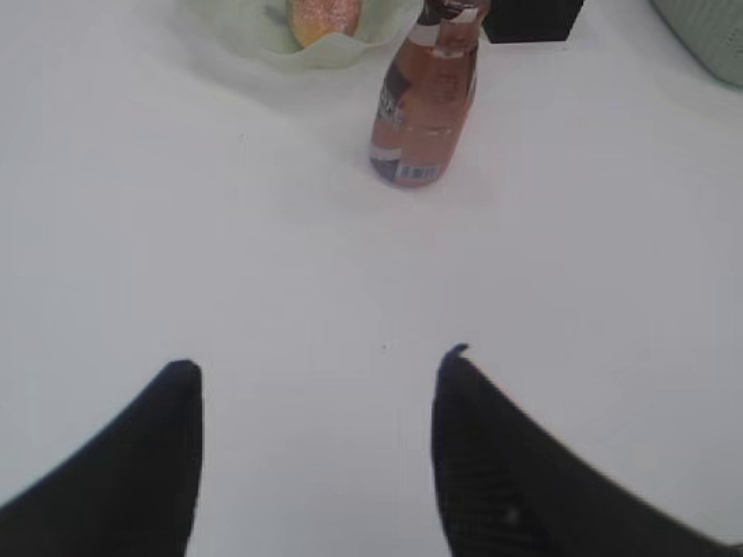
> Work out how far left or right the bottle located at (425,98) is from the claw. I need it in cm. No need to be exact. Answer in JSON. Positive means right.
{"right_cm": 7}
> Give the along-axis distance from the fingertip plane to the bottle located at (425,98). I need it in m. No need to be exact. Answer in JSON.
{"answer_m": 0.30}
